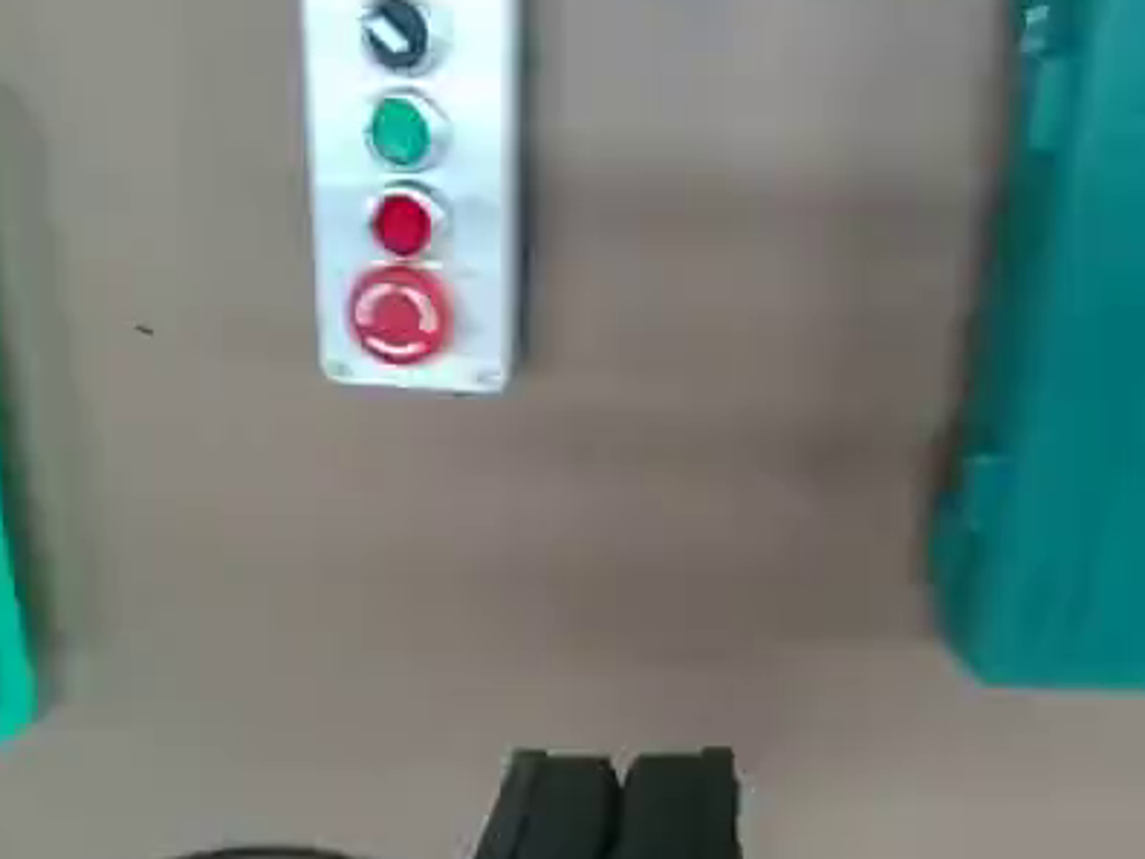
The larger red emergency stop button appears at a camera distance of 42 centimeters.
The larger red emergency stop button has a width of 4 centimeters.
